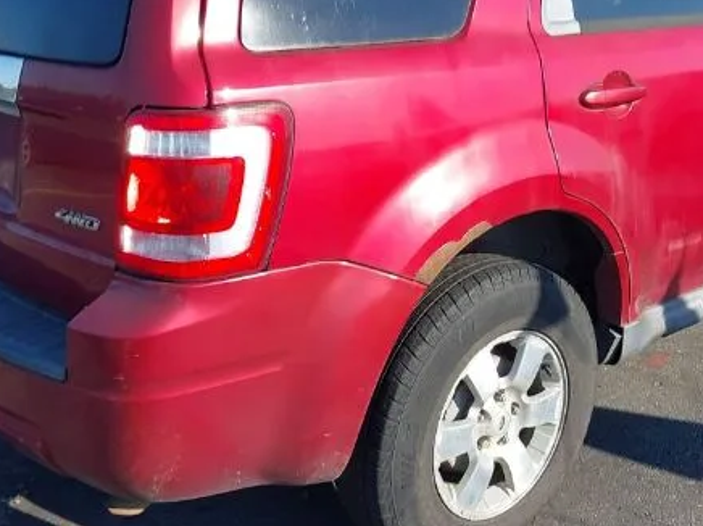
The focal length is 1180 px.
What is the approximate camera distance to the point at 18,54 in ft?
9.21

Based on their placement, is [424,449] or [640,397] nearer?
[424,449]

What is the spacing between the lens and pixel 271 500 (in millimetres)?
3601

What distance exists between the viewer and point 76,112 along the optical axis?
8.60ft

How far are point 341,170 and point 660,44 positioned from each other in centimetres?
126

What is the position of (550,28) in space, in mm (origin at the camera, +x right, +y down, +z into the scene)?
(528, -623, 3095)

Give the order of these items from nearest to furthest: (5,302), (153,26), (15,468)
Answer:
(153,26) < (5,302) < (15,468)

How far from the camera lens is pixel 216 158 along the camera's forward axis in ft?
8.18

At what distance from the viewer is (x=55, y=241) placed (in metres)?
2.78

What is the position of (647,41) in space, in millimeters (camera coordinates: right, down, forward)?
(855, -643, 3350)

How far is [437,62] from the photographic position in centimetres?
282

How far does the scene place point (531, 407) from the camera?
321cm

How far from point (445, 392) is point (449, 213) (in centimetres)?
46

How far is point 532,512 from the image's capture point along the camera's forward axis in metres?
3.27

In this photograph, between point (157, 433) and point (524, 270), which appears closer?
point (157, 433)

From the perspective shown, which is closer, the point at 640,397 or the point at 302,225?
the point at 302,225

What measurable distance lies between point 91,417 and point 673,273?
1.90 meters

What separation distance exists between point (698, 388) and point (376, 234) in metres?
2.08

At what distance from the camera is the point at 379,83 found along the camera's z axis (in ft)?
8.87

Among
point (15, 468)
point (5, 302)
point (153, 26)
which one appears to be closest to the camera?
point (153, 26)

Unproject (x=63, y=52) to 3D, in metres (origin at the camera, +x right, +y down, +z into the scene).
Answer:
(-0.63, -0.47, 2.69)

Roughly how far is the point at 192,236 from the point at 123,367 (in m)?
0.31

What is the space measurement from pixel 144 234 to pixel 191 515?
4.14 feet
